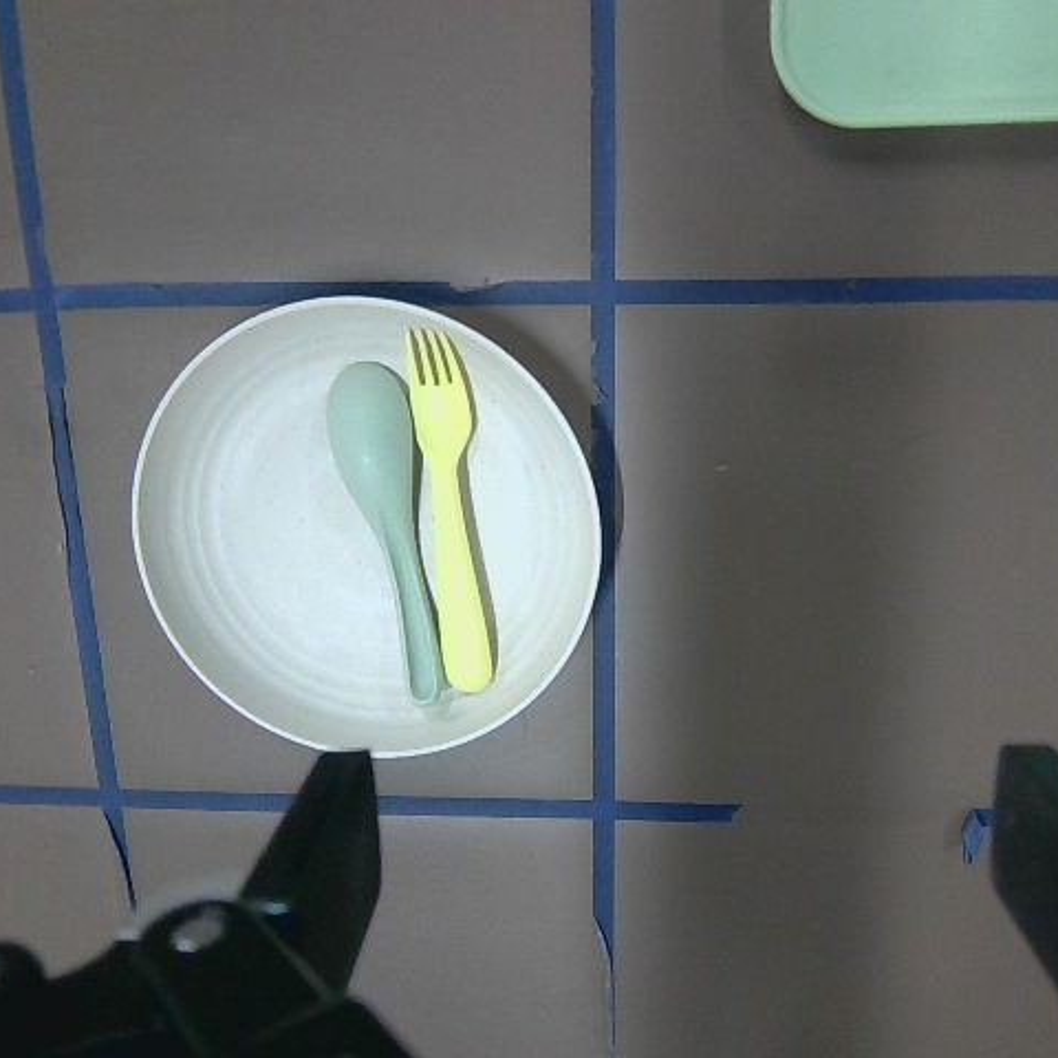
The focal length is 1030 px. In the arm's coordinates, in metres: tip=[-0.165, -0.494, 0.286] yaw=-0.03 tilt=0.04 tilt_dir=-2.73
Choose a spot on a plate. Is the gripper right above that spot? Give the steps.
Plate: at (263, 574)
Spot straight below the gripper: (678, 465)
Error right in the picture ≈ -0.185 m
Error up in the picture ≈ -0.049 m
Picture right, in the arm's axes = (cos(yaw), sin(yaw)) = (cos(-0.03), sin(-0.03)) = (1.000, -0.030)
Picture up, in the arm's axes = (-sin(yaw), cos(yaw)) = (0.030, 1.000)
Move = error right × picture right + error up × picture up = -0.185 × (1.000, -0.030) + (-0.049) × (0.030, 1.000) = (-0.186, -0.043) m
Goal = tip + move = (-0.165, -0.494) + (-0.186, -0.043) = (-0.351, -0.537) m
Length of the move = √((-0.186)² + (-0.043)²) = 0.191 m
Lined up (within 0.02 m)? 0.191 ≥ 0.02, so no
